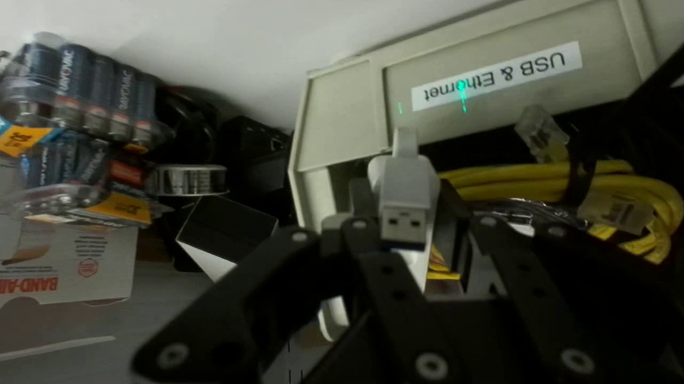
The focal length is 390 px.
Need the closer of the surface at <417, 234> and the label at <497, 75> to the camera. The surface at <417, 234> is nearer.
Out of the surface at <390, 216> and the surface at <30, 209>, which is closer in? That's the surface at <390, 216>.
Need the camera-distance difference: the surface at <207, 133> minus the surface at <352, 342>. It's 20.9 centimeters farther away.
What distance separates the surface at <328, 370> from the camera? I'd say 7.5 centimeters.
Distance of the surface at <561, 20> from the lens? Looks like 17.3 centimeters.
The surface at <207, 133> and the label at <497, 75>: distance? Somewhere around 20.4 centimeters.
